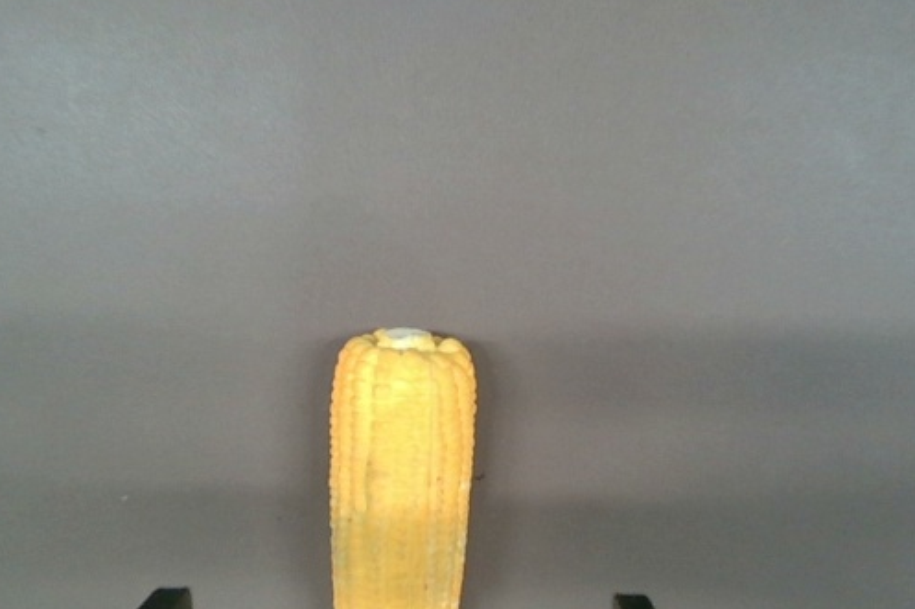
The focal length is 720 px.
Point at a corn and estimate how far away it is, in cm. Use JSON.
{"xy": [404, 389], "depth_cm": 23.2}
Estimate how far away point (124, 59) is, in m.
0.258
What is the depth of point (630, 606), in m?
0.141
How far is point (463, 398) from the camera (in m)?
0.242
